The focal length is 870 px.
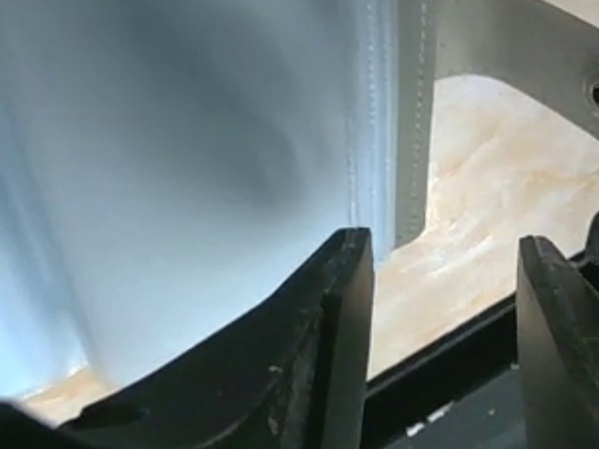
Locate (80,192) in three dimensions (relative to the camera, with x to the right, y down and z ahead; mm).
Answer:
(-35, -6, 148)

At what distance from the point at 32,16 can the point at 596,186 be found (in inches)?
6.52

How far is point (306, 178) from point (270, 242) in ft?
0.054

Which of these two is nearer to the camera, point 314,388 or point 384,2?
point 314,388

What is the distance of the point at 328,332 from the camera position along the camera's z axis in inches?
4.10

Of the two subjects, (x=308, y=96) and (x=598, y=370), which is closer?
(x=598, y=370)

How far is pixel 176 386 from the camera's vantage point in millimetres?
87

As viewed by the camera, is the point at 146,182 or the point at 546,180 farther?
the point at 546,180

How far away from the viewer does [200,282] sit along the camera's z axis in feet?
0.570

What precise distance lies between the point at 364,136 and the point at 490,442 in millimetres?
182

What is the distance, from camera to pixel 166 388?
86mm

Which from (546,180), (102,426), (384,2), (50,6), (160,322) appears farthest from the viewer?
(546,180)

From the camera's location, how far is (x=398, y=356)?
249 mm

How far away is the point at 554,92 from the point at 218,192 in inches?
2.53

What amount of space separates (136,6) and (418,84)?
5.9cm

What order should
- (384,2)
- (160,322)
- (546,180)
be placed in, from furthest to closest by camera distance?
(546,180) → (160,322) → (384,2)

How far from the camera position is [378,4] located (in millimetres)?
145

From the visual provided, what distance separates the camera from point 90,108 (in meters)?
0.137

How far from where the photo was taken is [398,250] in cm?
21.5

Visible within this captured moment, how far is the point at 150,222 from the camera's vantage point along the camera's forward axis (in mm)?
158

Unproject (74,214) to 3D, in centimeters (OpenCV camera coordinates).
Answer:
(-3.6, -0.2, 15.0)

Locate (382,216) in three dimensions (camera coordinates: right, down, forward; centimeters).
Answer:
(1.8, -0.2, 18.6)
